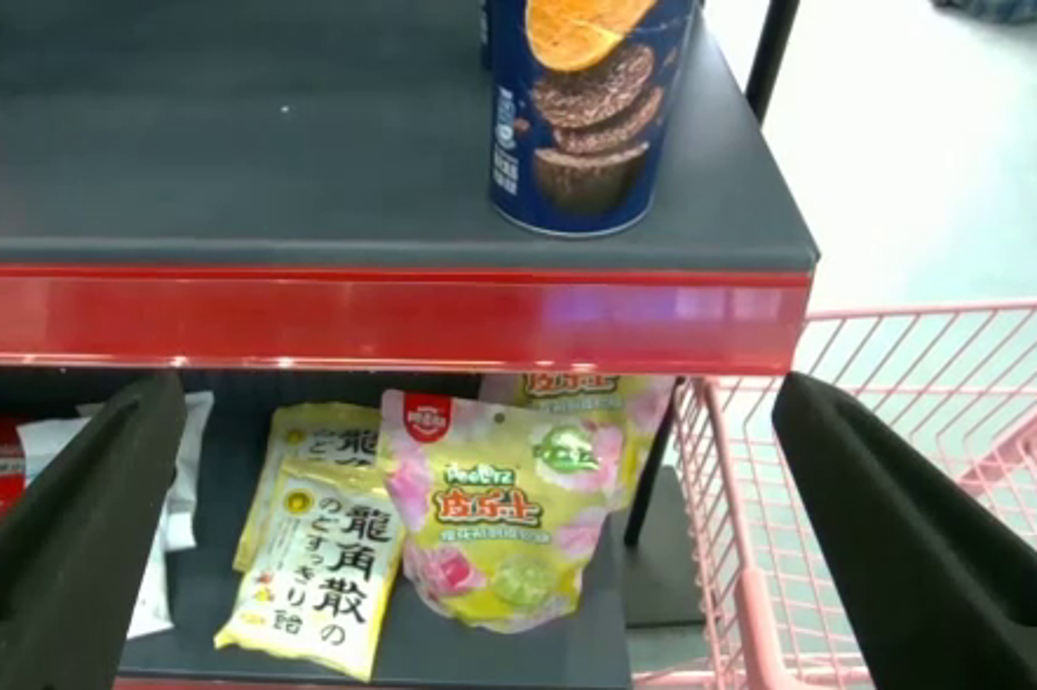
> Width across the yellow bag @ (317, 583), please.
A grasp on the yellow bag @ (317, 583) requires a jaw opening of about 11.9 cm.
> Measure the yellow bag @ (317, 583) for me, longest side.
A ruler laid along the yellow bag @ (317, 583) would read about 17.5 cm.
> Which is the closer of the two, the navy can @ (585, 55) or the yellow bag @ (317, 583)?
Checking the navy can @ (585, 55) against the yellow bag @ (317, 583), the one with less depth is the navy can.
